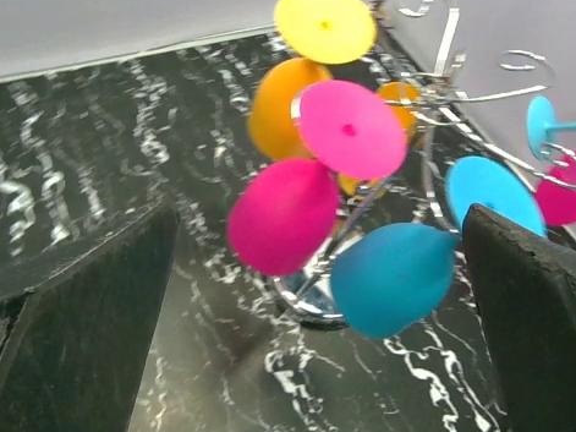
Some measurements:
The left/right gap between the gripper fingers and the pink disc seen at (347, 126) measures 1.6 centimetres to the right.
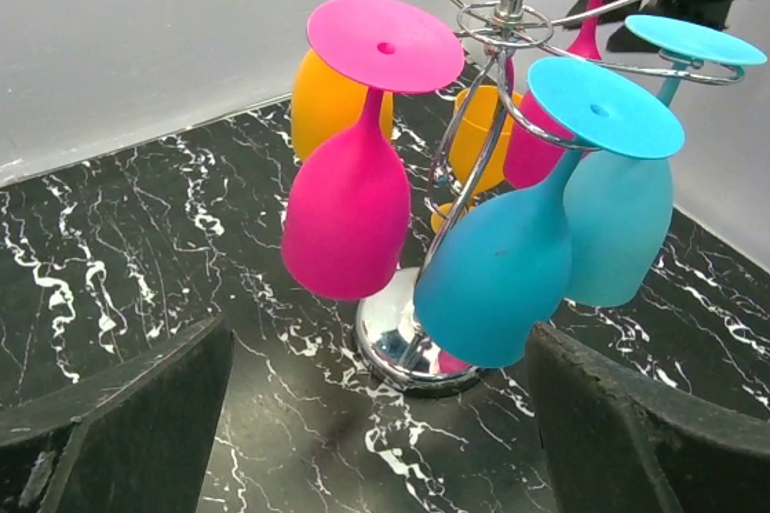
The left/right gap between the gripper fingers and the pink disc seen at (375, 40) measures 0.3 centimetres to the left.
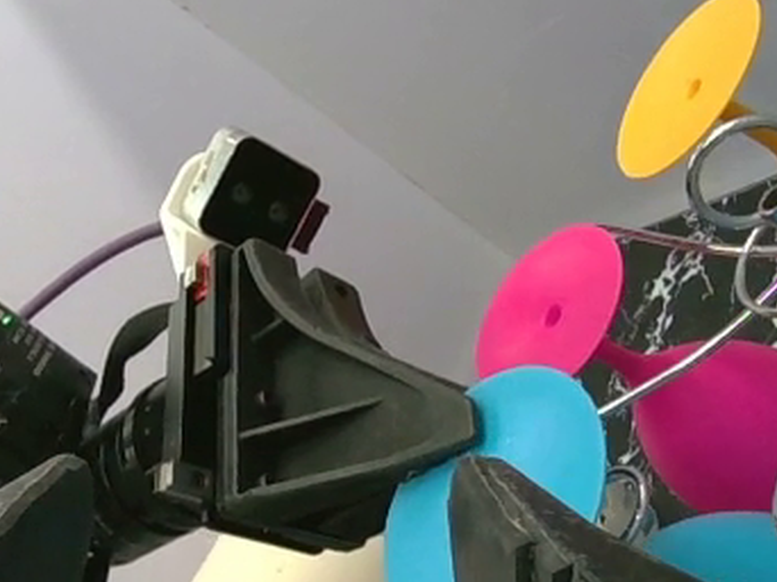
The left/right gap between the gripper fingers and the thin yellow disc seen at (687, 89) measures 15.2 centimetres to the right.
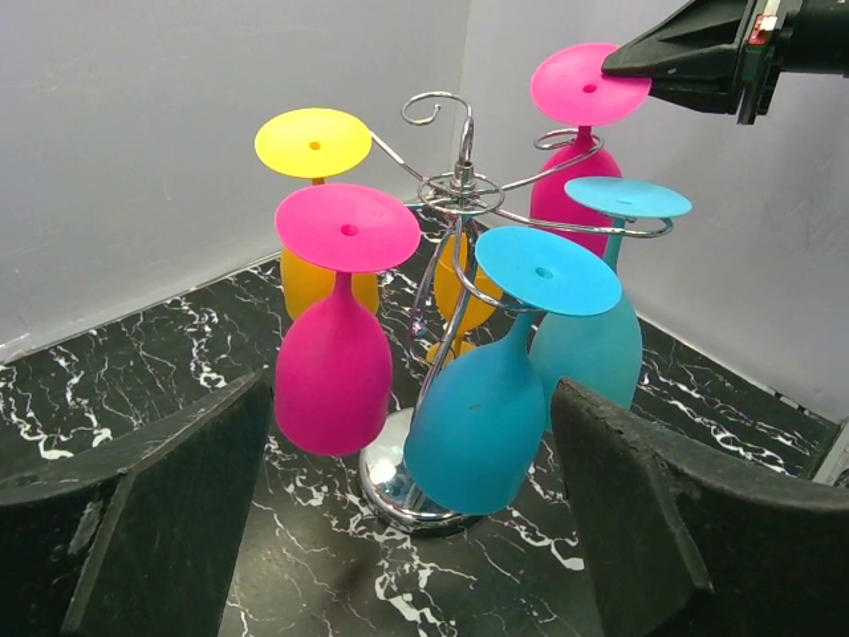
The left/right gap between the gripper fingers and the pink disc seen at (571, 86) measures 10.3 centimetres to the right.
